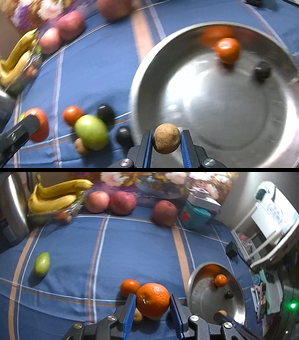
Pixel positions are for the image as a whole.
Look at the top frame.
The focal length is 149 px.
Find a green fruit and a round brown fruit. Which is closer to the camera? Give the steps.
Green fruit: at (91, 131), depth: about 16.8 cm
Round brown fruit: at (167, 142), depth: about 11.4 cm
Comparison: 11.4 < 16.8
Closer: round brown fruit
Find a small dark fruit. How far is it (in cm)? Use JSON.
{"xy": [261, 72], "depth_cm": 16.7}
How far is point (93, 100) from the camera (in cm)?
22.4
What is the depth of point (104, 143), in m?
0.17
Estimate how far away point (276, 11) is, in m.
0.22
